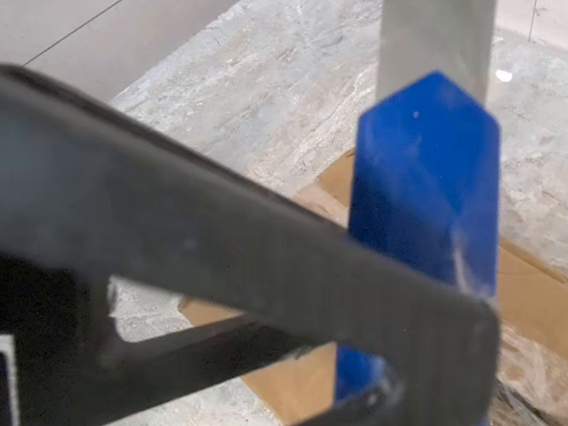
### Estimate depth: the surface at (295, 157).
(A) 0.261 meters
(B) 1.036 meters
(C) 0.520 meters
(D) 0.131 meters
(C)

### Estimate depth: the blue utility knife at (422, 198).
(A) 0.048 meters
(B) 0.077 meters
(B)

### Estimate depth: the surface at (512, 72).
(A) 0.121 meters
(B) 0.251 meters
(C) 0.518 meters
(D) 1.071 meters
(C)

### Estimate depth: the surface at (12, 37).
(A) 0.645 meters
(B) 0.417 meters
(A)

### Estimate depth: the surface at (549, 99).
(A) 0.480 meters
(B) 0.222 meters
(A)

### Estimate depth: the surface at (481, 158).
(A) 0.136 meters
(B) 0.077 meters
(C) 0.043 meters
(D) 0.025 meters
(B)

